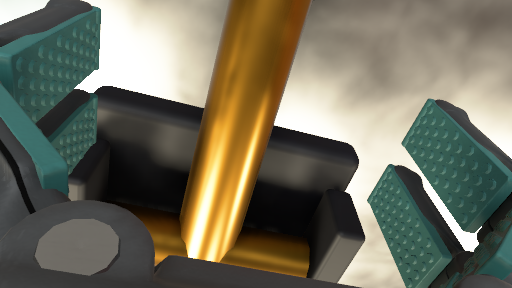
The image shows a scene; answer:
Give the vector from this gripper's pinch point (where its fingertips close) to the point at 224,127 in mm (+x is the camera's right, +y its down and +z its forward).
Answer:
(-13, 2, 14)

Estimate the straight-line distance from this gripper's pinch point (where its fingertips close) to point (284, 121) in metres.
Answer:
0.165

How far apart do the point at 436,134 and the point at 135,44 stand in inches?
8.48

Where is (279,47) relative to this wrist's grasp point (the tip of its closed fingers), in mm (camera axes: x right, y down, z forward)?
(9, -27, 3)

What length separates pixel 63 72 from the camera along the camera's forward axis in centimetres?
9.1

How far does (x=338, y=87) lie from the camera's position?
27.6 centimetres

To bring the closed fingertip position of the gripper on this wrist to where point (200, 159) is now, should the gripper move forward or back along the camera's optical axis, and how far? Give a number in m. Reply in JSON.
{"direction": "forward", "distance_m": 0.024}

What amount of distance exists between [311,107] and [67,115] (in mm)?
207

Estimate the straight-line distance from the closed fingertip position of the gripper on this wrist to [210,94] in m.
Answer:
0.029

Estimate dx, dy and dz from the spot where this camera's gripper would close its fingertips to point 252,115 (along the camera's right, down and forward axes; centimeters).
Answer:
(-0.2, -0.2, 1.1)

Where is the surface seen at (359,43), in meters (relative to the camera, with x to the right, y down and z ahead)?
(0.076, -0.074, 0.257)

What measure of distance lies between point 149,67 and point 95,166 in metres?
0.131

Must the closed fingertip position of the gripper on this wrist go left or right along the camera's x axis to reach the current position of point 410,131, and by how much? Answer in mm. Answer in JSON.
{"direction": "right", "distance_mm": 57}

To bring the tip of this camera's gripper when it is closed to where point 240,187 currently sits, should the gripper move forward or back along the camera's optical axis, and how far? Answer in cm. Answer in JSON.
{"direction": "forward", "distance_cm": 2.6}

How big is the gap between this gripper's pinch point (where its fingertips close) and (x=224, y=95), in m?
0.020

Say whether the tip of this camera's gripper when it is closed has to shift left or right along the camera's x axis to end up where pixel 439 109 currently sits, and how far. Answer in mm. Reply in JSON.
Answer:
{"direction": "right", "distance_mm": 62}

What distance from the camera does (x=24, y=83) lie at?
74 mm

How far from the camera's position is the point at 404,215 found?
12.3cm

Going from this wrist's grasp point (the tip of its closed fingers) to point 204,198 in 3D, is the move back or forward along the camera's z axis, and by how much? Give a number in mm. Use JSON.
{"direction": "forward", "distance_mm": 27}

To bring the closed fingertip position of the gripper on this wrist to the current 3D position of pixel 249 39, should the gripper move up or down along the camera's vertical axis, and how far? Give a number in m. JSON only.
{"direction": "up", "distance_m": 0.030}
